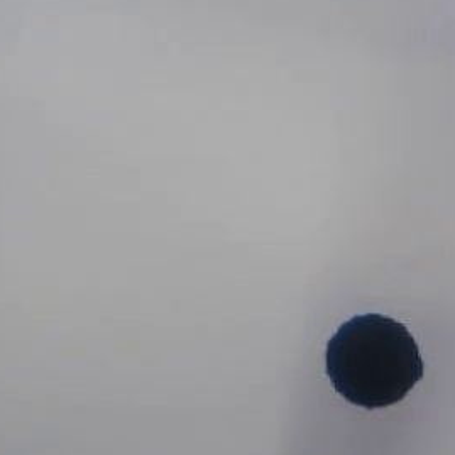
Camera distance of the blue blob at column 371, row 357? [inches] Roughly is fine.
around 6 inches
